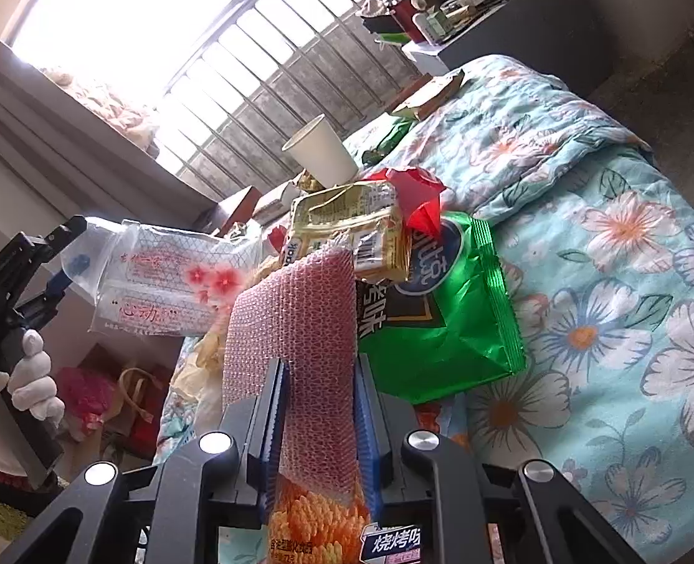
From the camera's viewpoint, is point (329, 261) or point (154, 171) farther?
point (154, 171)

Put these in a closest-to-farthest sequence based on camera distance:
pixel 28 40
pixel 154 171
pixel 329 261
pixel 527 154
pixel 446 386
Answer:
pixel 329 261, pixel 446 386, pixel 527 154, pixel 154 171, pixel 28 40

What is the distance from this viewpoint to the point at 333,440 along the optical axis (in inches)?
4.50

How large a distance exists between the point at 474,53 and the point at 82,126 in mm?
1391

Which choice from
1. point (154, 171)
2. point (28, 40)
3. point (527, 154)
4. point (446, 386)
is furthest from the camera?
point (28, 40)

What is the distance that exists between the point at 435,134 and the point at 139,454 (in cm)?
142.6

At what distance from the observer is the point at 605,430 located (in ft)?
0.448

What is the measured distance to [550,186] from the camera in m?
0.250

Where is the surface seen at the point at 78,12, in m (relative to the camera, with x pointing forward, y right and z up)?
(1.614, -1.755, 1.831)

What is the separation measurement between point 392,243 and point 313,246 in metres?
0.055

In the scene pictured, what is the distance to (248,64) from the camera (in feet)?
6.628

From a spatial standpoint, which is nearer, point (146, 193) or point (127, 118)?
point (146, 193)

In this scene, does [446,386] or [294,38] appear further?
[294,38]

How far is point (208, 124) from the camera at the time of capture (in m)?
2.234

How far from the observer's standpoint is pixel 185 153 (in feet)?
7.685

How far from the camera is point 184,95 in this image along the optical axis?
208.0 centimetres

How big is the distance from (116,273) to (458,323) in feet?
0.960

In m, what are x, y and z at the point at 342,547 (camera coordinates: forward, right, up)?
(0.170, 0.001, -0.142)

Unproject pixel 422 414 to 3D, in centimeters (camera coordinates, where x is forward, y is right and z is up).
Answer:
(20.1, 4.3, -7.3)

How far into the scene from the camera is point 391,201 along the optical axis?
0.846 ft

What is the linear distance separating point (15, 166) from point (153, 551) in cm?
171.0

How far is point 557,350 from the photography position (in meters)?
0.186

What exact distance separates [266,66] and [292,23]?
32.2cm
